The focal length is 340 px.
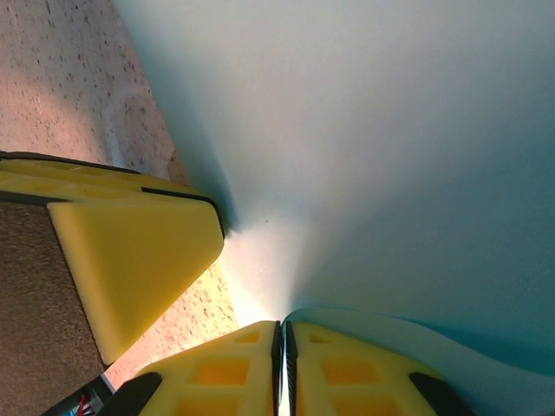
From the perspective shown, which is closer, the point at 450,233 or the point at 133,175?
the point at 450,233

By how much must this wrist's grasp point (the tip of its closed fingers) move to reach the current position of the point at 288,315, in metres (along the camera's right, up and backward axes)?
(0.001, 0.006, -0.002)

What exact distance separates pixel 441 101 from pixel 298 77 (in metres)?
0.03

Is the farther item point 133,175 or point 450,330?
point 133,175

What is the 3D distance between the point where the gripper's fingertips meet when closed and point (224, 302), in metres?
0.03

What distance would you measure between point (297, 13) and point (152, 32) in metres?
0.06

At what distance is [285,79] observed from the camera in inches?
2.80

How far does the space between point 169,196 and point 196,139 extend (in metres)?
0.02

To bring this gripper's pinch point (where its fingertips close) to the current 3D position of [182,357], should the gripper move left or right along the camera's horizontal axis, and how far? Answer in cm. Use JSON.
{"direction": "left", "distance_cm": 2.1}

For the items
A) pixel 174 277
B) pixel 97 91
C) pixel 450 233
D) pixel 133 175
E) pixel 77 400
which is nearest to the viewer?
pixel 450 233

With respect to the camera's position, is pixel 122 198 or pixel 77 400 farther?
pixel 77 400

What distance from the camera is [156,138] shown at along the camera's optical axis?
115 mm

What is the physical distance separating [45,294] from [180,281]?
1.09 inches

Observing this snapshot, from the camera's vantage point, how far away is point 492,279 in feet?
0.18

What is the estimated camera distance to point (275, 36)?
69 mm

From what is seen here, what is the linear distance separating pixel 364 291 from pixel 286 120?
0.04m

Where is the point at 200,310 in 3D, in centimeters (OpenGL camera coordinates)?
(-3.1, -3.9, -13.3)

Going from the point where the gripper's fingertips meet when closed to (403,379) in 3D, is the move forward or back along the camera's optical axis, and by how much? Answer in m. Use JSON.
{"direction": "back", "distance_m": 0.033}

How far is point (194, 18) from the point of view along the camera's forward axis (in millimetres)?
84

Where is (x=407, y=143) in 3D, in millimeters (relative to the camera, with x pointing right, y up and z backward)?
(22, 12, -58)

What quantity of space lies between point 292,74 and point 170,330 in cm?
13.9

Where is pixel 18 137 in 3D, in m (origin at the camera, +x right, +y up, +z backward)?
(-0.203, 0.058, -0.262)

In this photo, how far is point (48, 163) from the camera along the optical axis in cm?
10.2

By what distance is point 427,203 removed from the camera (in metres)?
0.06

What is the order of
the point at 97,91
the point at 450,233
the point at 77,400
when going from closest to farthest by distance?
the point at 450,233 → the point at 97,91 → the point at 77,400

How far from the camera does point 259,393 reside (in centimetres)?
5.7

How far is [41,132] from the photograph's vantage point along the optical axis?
0.21 meters
